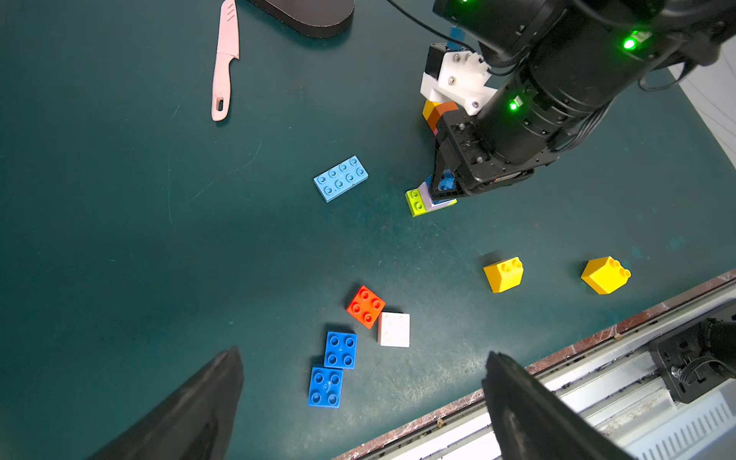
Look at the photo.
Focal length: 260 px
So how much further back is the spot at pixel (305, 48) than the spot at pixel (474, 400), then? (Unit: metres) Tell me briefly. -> 0.089 m behind.
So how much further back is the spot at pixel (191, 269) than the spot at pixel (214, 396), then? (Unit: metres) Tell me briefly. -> 0.197 m behind.
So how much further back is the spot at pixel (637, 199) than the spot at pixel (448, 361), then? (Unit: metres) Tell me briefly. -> 0.100 m behind.
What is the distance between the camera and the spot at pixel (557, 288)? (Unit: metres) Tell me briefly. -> 0.335 m.
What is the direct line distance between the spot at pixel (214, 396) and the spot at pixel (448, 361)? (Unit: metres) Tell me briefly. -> That's roughly 0.272 m.
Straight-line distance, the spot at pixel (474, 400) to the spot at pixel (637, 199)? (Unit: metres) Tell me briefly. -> Close to 0.381 m.
